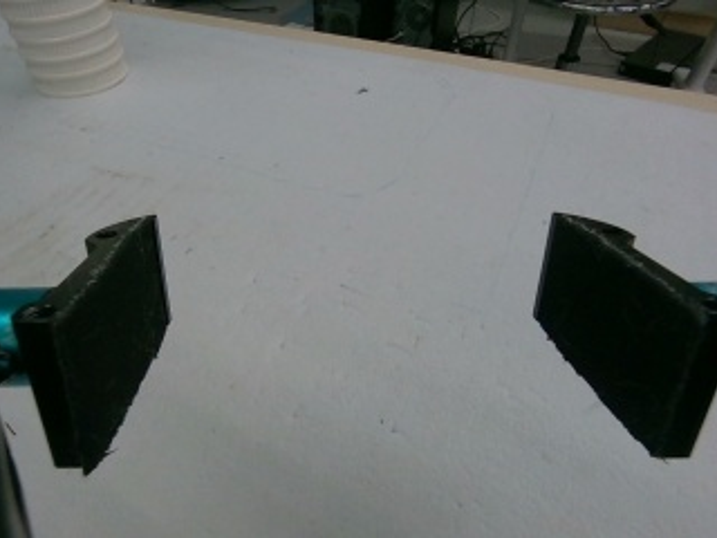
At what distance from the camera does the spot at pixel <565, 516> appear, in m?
0.165 meters.
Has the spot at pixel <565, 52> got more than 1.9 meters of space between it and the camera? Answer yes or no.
No.
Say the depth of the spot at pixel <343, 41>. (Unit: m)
0.454 meters.
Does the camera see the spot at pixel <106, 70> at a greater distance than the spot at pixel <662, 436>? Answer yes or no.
Yes.
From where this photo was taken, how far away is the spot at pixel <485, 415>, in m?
0.189 meters.
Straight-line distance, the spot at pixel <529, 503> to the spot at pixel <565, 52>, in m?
1.303 meters.
